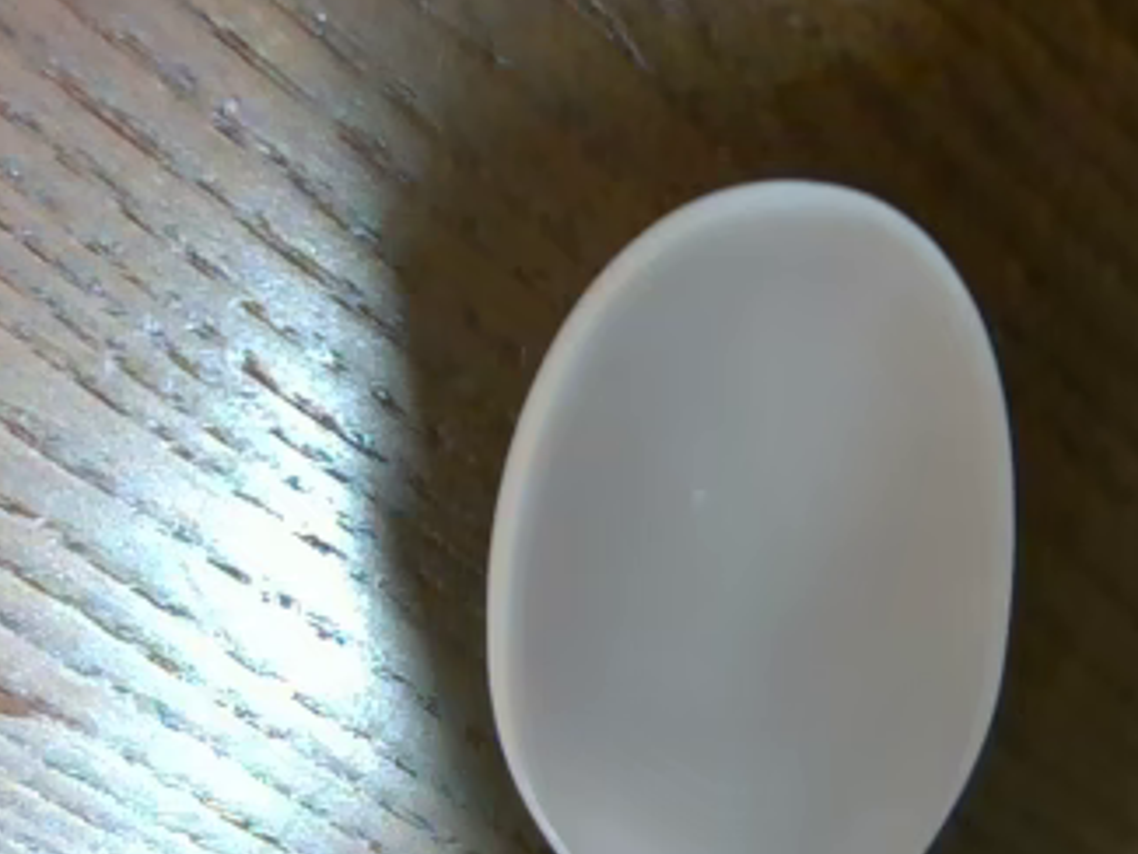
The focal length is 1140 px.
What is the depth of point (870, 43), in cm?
6.4
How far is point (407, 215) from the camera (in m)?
0.068
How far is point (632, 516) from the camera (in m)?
0.070
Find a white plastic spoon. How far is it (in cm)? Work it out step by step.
Location: (754, 589)
Endpoints: (495, 700), (996, 700)
Size in the image = 996 − 495 = 501 px
Real size ≈ 3.4 cm
Distance from the camera = focal length × real size / size in the image = 1140 × 3.4 / 501 = 7.7 cm
